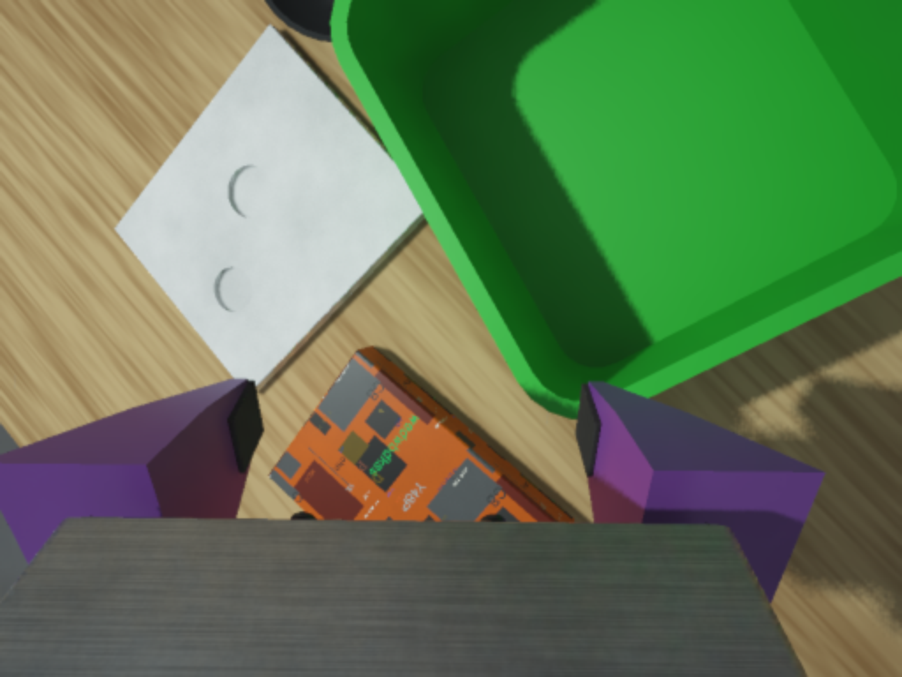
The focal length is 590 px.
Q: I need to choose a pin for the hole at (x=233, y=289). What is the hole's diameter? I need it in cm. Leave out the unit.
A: 2.6
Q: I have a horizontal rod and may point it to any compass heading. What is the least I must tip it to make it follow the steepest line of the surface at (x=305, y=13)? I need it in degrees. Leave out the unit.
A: 54
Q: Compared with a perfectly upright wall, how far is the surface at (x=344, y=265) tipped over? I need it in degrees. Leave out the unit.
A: 90
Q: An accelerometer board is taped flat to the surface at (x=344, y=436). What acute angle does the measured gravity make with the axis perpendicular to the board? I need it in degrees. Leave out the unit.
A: 0
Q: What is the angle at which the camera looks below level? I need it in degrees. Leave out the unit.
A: 72
